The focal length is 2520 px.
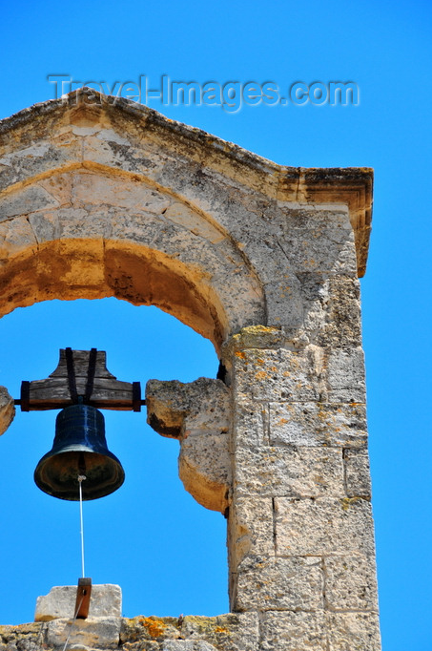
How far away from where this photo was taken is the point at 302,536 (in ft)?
40.6

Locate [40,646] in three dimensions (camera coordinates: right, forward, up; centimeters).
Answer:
(-81, 1167, -148)

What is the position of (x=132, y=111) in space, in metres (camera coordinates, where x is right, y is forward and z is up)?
(-0.49, 14.80, 1.25)

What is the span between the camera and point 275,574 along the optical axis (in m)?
12.2

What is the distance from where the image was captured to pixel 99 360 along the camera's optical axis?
14.2 meters

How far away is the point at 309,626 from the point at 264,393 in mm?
1671

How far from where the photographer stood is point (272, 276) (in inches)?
551

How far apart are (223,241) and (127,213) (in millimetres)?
599

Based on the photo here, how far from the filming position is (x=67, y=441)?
44.1 ft

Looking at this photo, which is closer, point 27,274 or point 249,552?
point 249,552

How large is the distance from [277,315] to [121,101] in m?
1.91

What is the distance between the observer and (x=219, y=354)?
14.0m

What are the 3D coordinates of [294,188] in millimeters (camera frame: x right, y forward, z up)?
(451, 14562, 789)

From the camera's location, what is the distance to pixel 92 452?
1362 cm

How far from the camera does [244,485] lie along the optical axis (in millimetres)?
12603

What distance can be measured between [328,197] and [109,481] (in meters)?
2.20

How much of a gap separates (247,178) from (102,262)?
0.97m

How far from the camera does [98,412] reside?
13907 millimetres

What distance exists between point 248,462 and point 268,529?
474 mm
